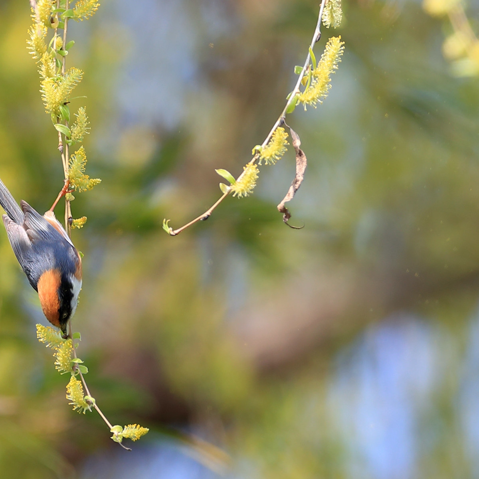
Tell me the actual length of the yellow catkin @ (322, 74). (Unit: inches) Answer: 1.6
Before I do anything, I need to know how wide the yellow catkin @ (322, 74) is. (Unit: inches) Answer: 0.4
